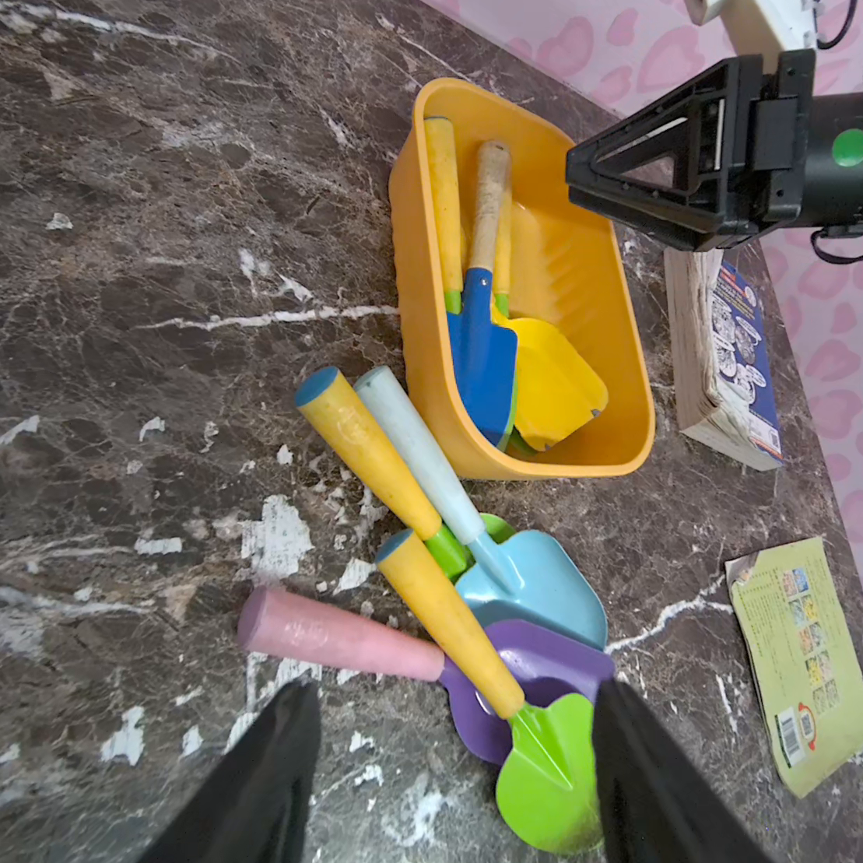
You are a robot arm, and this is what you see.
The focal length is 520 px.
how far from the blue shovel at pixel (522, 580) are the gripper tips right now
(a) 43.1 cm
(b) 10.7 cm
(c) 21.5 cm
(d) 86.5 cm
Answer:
c
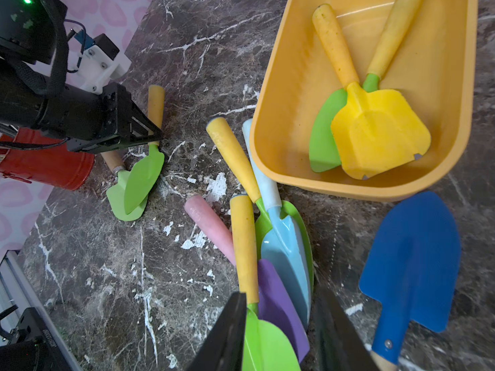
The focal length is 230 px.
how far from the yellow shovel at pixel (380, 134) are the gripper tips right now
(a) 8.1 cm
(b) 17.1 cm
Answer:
b
